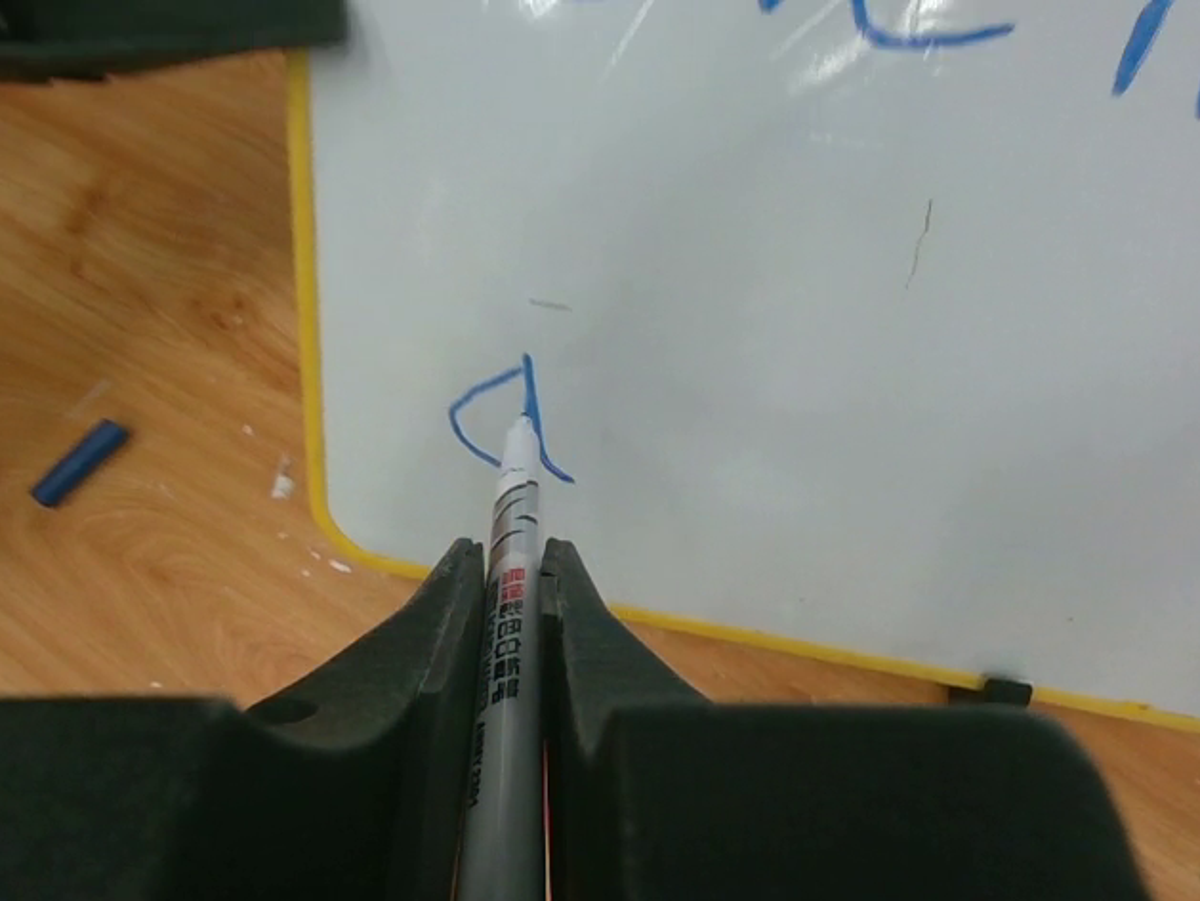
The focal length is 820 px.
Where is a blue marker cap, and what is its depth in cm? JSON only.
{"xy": [100, 443], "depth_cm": 32.2}
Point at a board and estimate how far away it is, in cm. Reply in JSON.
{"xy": [909, 258], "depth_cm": 19.6}
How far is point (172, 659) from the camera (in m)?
0.303
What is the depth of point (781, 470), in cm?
23.5
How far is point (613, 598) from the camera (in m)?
0.273
